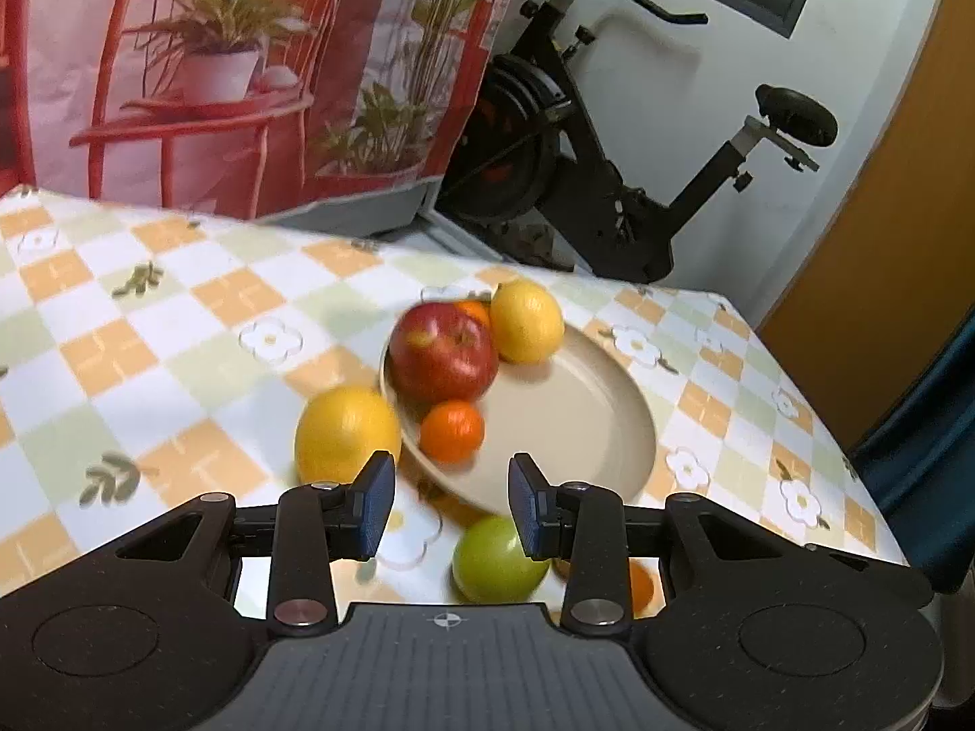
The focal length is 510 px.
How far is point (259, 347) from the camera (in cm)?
32.1
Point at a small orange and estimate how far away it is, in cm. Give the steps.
Location: (453, 429)
Opposite edges: (420, 431), (484, 431)
Span in pixels = 484 - 420 = 64 px
Physical span ~ 3.6 cm
Distance from the camera = focal length * physical span / span in pixels = 510 * 3.6 / 64 = 28.7 cm
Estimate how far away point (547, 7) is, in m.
1.062
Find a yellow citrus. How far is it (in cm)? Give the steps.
Location: (344, 423)
Opposite edges: (295, 434), (399, 434)
Span in pixels = 399 - 295 = 104 px
Physical span ~ 5.2 cm
Distance from the camera = focal length * physical span / span in pixels = 510 * 5.2 / 104 = 25.5 cm
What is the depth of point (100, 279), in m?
0.317
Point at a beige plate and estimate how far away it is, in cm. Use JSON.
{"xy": [573, 411], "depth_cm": 35.8}
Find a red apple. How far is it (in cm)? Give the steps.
Location: (442, 353)
Opposite edges: (390, 355), (494, 348)
Span in pixels = sqrt((494 - 390)**2 + (355 - 348)**2) = 104 px
Physical span ~ 6.2 cm
Distance from the camera = focal length * physical span / span in pixels = 510 * 6.2 / 104 = 30.4 cm
